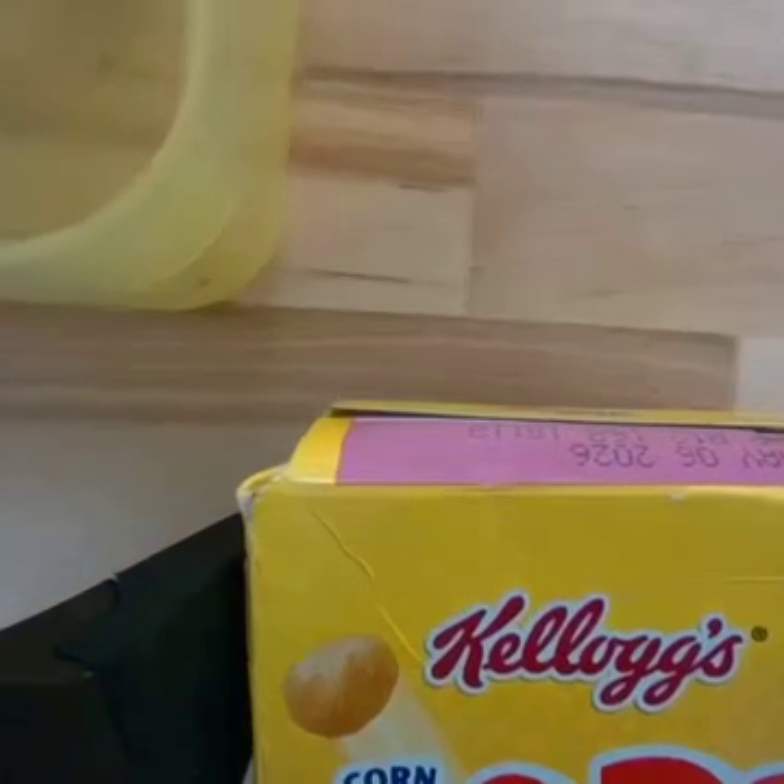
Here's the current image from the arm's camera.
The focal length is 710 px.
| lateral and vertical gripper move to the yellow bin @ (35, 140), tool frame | left by 9 cm, up by 6 cm |
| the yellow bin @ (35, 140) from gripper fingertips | 12 cm |
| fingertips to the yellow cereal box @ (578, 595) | 4 cm |
